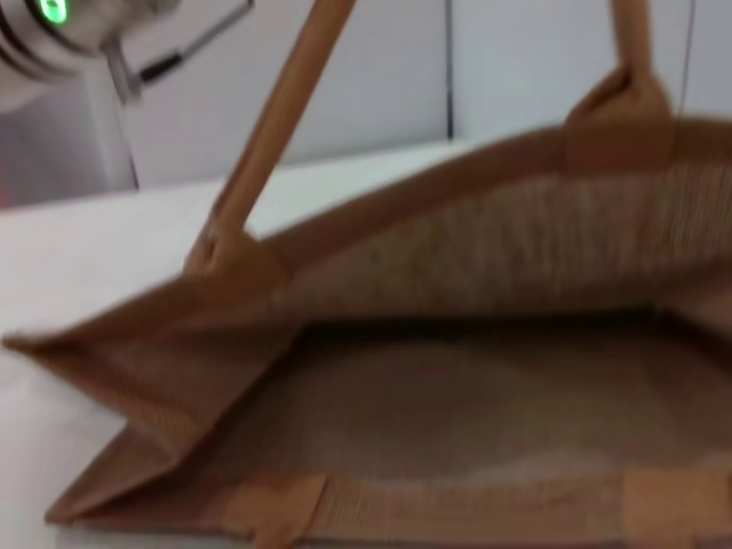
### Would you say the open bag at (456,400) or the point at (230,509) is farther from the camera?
The open bag at (456,400)

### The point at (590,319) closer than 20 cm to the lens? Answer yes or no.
No

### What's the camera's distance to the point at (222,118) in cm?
Roughly 77.3 cm

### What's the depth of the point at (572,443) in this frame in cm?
Roughly 33.0 cm

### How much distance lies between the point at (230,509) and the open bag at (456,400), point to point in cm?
Roughly 12.8 cm

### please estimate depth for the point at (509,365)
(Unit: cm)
Roughly 39.3 cm

